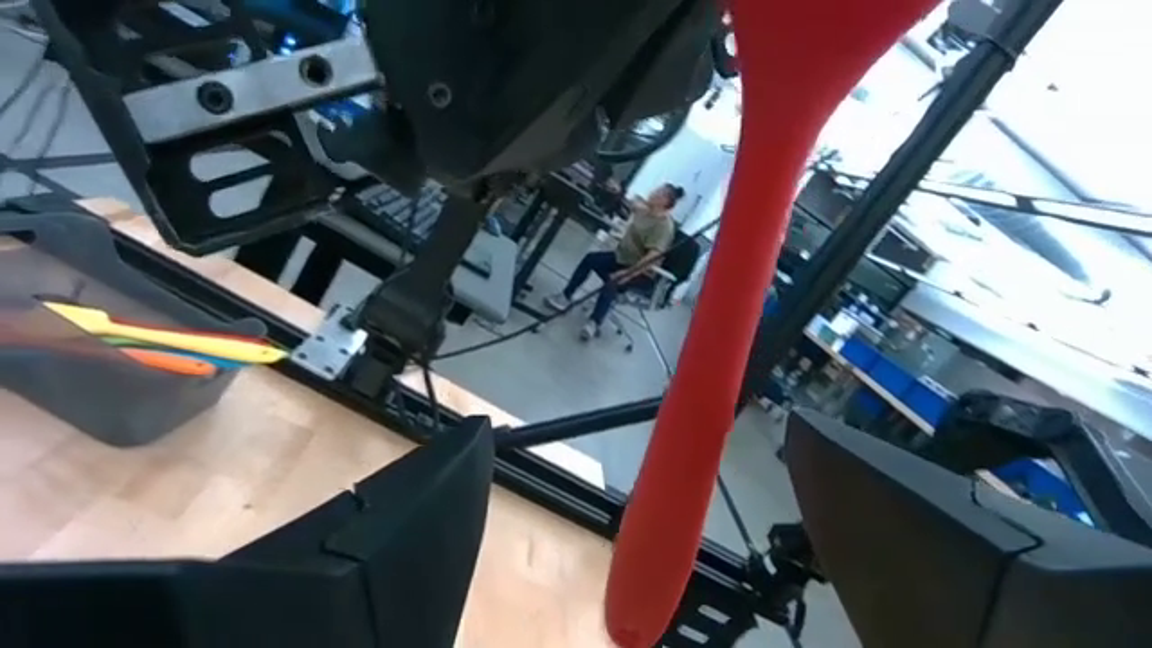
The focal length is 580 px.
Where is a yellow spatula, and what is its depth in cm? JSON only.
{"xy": [245, 351], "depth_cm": 42.7}
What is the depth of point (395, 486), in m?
0.075
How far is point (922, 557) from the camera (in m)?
0.069
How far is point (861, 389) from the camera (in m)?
4.142
